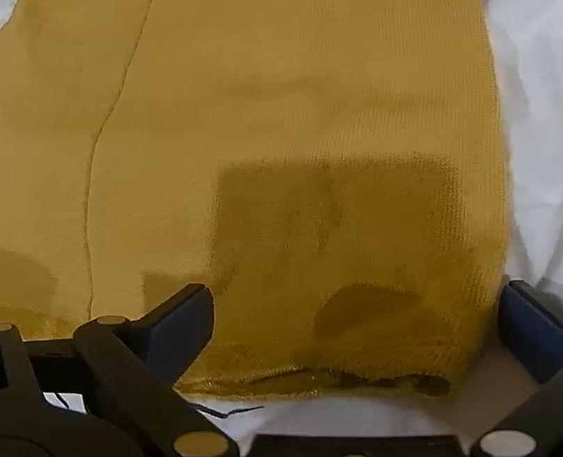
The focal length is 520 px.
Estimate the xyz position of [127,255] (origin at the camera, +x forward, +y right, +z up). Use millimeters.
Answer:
(228, -69, -13)

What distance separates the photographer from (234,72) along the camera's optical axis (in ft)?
0.72

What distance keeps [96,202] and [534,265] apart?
0.640 ft

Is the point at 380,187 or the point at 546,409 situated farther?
the point at 380,187

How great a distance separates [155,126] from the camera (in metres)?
0.23

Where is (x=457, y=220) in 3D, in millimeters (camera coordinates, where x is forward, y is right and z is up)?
(157, 55, 2)

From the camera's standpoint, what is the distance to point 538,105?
0.16 m

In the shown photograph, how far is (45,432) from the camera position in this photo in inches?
2.39

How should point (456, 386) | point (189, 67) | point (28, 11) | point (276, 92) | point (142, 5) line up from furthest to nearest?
point (28, 11), point (142, 5), point (189, 67), point (276, 92), point (456, 386)

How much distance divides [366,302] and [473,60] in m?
0.09

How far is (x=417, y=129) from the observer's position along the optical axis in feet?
0.56

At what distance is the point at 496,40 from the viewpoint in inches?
6.62

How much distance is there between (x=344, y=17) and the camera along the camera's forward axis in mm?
196

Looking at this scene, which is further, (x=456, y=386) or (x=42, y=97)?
(x=42, y=97)

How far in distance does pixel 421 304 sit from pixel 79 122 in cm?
20.7

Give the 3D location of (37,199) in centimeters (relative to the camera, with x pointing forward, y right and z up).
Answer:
(27.2, -13.9, 1.3)

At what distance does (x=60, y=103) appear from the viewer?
28.4cm

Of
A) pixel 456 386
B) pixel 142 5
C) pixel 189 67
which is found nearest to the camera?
pixel 456 386

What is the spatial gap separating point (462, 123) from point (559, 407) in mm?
121

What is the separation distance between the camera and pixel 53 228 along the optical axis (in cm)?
26.0

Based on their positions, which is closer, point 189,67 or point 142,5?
point 189,67

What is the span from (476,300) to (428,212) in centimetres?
3.3

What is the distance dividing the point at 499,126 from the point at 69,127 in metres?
0.22
